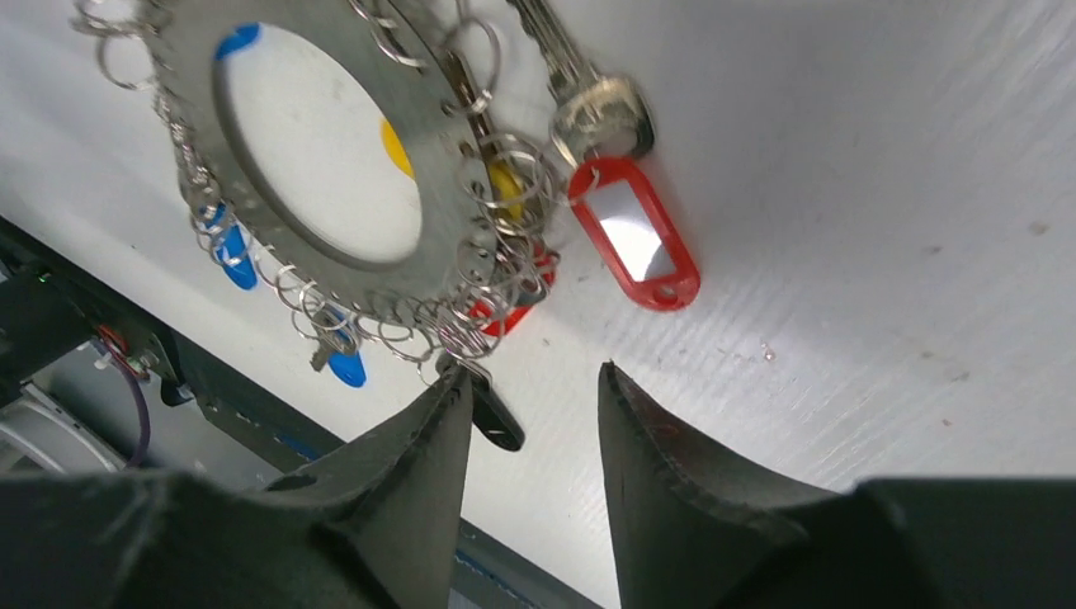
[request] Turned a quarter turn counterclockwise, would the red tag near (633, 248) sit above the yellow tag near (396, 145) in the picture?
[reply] yes
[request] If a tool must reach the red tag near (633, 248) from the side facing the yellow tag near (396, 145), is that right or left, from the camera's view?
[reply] left
